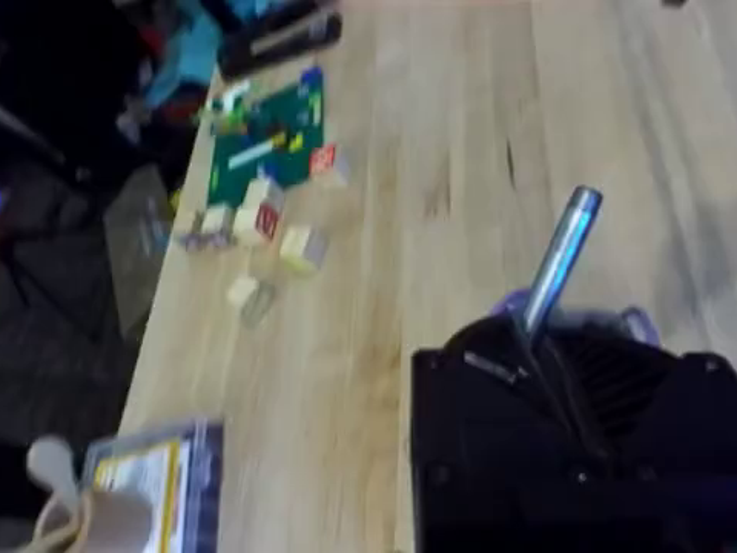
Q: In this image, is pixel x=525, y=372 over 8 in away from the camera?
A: no
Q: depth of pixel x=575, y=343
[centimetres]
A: approx. 16.1 cm
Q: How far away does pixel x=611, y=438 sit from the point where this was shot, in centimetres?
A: approx. 13.1 cm
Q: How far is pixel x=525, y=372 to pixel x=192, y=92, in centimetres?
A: approx. 232.3 cm
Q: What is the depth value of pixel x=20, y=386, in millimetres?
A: approx. 2351 mm
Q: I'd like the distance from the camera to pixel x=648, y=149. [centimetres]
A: approx. 44.0 cm
